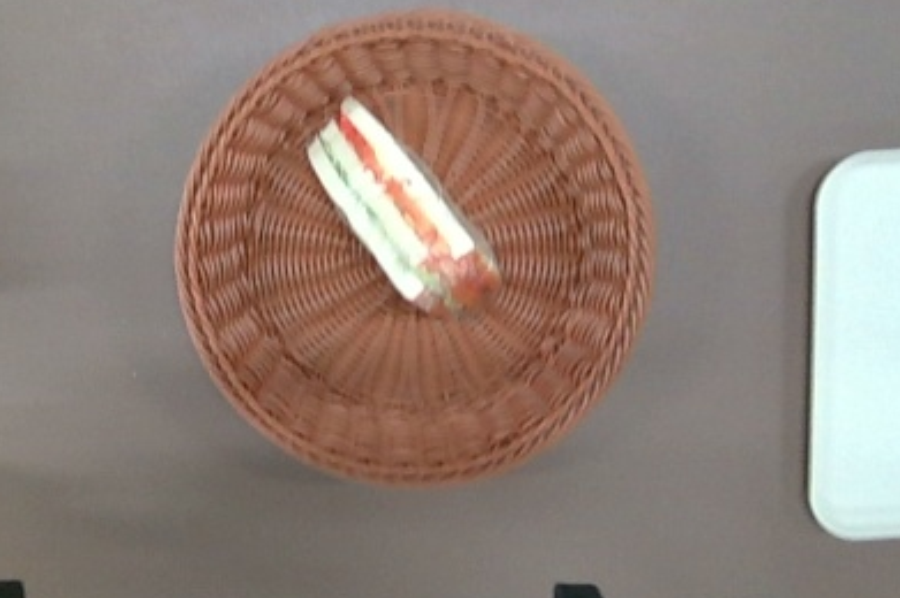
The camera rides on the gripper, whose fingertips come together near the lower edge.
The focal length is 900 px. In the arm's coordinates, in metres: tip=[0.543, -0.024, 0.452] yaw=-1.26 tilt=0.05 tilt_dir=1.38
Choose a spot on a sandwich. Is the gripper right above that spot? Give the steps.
Sandwich: pixel (403, 203)
Spot straight below the gripper: (367, 295)
Gap right in the image ≈ 0.023 m
Gap up in the image ≈ 0.063 m
Image right, in the arm's axes = (cos(yaw), sin(yaw)) = (cos(-1.26), sin(-1.26)) = (0.306, -0.952)
Image up, in the arm's axes = (-sin(yaw), cos(yaw)) = (0.952, 0.306)
Move = gap right * image right + gap up * image up = 0.023 * (0.306, -0.952) + 0.063 * (0.952, 0.306) = (0.067, -0.003) m
Target = tip + move = (0.543, -0.024) + (0.067, -0.003) = (0.610, -0.027) m
Distance to move = sqrt(0.067^2 + (-0.003)^2) = 0.067 m
Lined up (within 0.02 m)? 0.067 >= 0.02, so no
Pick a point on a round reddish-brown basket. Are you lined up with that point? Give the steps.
Round reddish-brown basket: pixel (245, 277)
Spot straight below the gripper: (367, 295)
Gap right in the image ≈ -0.081 m
Gap up in the image ≈ 0.013 m
Image right, in the arm's axes = (cos(yaw), sin(yaw)) = (cos(-1.26), sin(-1.26)) = (0.306, -0.952)
Image up, in the arm's axes = (-sin(yaw), cos(yaw)) = (0.952, 0.306)
Move = gap right * image right + gap up * image up = -0.081 * (0.306, -0.952) + 0.013 * (0.952, 0.306) = (-0.012, 0.081) m
Target = tip + move = (0.543, -0.024) + (-0.012, 0.081) = (0.531, 0.057) m
Distance to move = sqrt((-0.012)^2 + 0.081^2) = 0.082 m
Lined up (within 0.02 m)? 0.082 >= 0.02, so no
